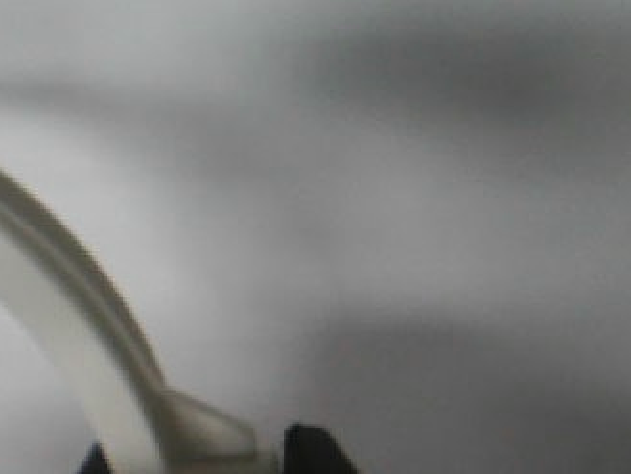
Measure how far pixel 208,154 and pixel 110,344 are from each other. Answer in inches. 3.3 inches.
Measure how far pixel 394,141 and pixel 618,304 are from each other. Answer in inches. 2.0 inches.
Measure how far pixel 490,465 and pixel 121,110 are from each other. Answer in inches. 3.8 inches.
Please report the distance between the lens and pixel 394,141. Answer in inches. 7.0 inches.
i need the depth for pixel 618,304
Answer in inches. 7.2 inches.
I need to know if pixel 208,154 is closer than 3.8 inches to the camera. No.
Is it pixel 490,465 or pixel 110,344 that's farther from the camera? Pixel 490,465.
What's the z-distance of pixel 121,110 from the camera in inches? 6.8 inches.
